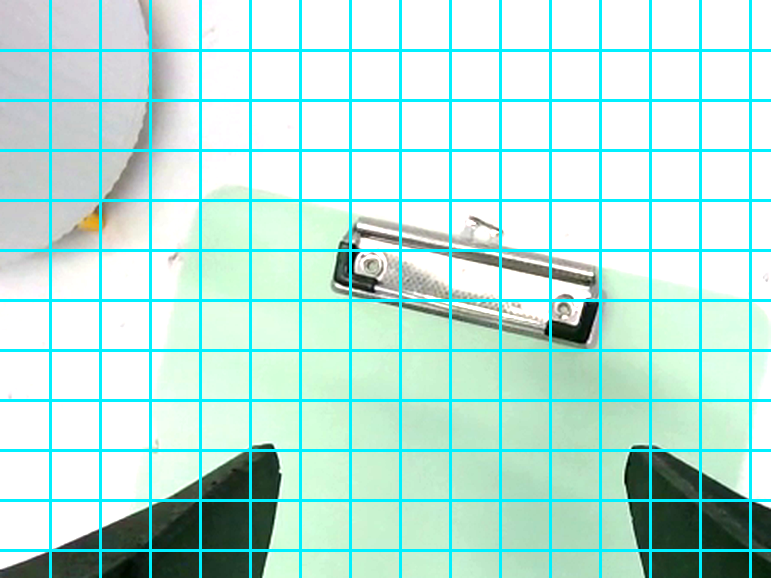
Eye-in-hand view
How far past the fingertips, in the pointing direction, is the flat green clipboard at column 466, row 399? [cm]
7.3
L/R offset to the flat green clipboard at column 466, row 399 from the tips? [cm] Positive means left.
-0.6
